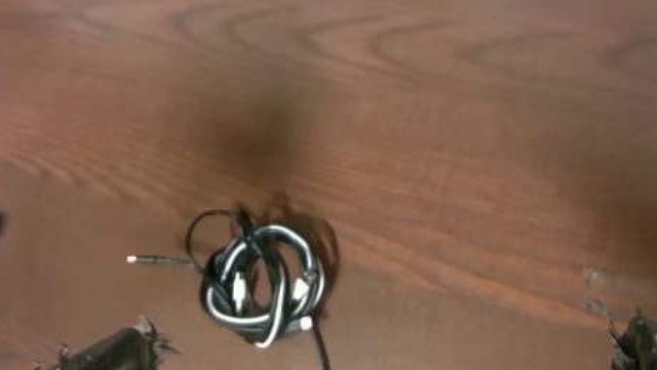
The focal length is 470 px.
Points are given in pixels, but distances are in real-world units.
Q1. How far off is the spot at pixel (x=22, y=119) from the spot at pixel (x=316, y=131)? A rough figure will do.
A1. about 43 centimetres

Q2. How far off is the spot at pixel (x=122, y=135) from the spot at pixel (x=640, y=138)? A rough figure will do.
A2. about 56 centimetres

Q3. How far off is the spot at pixel (x=357, y=330) from the spot at pixel (x=498, y=172)? A rough figure will do.
A3. about 19 centimetres

Q4. Give me the range from the camera to the spot at pixel (x=498, y=172). A rough figure will do.
A4. about 41 centimetres

Q5. How far into the scene is the spot at pixel (x=307, y=257), counting from the camera? A rough figure will do.
A5. about 40 centimetres

Q6. Estimate depth: the spot at pixel (x=316, y=131). A rough figure will do.
A6. about 49 centimetres

Q7. What's the camera depth reading for the spot at pixel (x=122, y=135)? A rough figure will do.
A7. about 59 centimetres

Q8. Which is closest to the camera between the spot at pixel (x=22, y=119) and the spot at pixel (x=357, y=330)?
A8. the spot at pixel (x=357, y=330)

